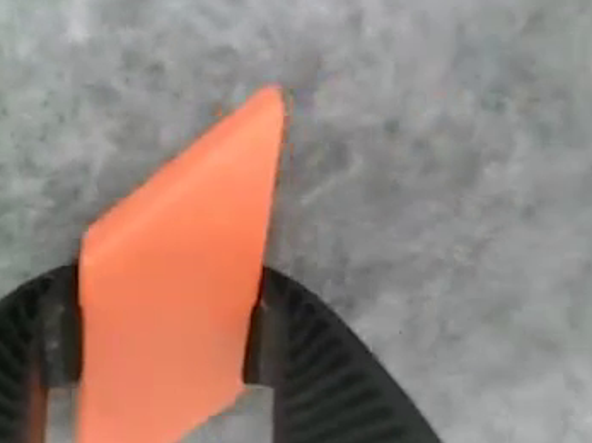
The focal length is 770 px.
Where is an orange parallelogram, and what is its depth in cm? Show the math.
Location: (171, 263)
Endpoints: (79, 281), (251, 308)
Size in pixels = sqrt((251 - 79)^2 + (308 - 281)^2) = 174 px
Physical size: about 2.7 cm
Depth = focal length * physical size / size in pixels = 770 * 2.7 / 174 = 11.9 cm
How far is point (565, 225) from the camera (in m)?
0.131
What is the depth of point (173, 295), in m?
0.118
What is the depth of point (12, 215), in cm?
11.8
